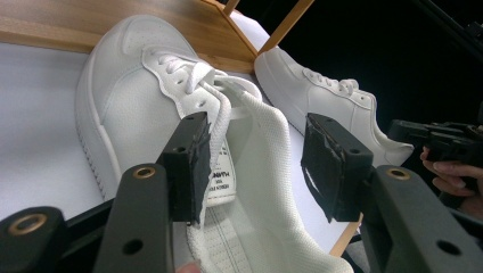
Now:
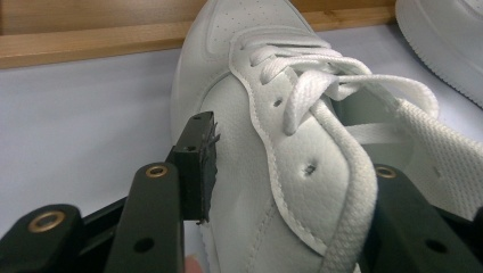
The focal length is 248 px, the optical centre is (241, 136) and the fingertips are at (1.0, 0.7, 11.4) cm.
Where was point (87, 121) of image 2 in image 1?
out of view
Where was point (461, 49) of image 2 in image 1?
[289, 96]
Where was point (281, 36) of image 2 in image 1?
[180, 52]
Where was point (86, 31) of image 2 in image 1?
out of view
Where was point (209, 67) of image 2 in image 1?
[124, 62]
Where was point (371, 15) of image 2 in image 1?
[240, 65]
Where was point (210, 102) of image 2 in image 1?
[124, 86]
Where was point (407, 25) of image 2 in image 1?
[261, 77]
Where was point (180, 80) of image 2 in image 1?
[94, 71]
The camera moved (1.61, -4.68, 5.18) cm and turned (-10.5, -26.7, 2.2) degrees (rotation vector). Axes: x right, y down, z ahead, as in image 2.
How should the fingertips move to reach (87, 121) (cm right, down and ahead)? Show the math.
In image 1: out of view, so can't triangulate
Estimated depth ≈ 15.6 cm
Right of the camera = (x - centre x) × depth / focal length = (87 - 241) × 15.6 / 248 = -9.7 cm
Down from the camera = (y - centre y) × depth / focal length = (121 - 136) × 15.6 / 248 = -0.9 cm
Offset = (right, down, depth) - fingertips = (-9.7, -0.9, 15.6) - (1.0, 0.7, 11.4) = (-10.7, -1.6, 4.2) cm
Between the fingers? no
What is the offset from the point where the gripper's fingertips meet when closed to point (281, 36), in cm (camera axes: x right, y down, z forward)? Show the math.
In image 1: (180, 52)
Lens distortion: small
Corrected for the turn = (180, 52) rotated by (10.5, 26.7, -2.2) degrees = (293, -2)
Disparity in y = -2 - 36 = -38 px
Pixels from centre = -2 - 136 = -138 px
Depth = (focal length × move down - pixels from centre × move ahead) / disparity = (248 × (-4.68) - (-138) × 5.18) / (-38) = (-1160.64 - (-714.84)) / (-38) = -445.8 / (-38) = 11.7 cm
Right of the camera = (x - centre x) × depth / focal length = (281 - 241) × 11.7 / 248 = 1.9 cm
Down from the camera = (y - centre y) × depth / focal length = (36 - 136) × 11.7 / 248 = -4.7 cm
Offset = (right, down, depth) - fingertips = (1.9, -4.7, 11.7) - (1.0, 0.7, 11.4) = (0.9, -5.4, 0.3) cm
Between the fingers? no
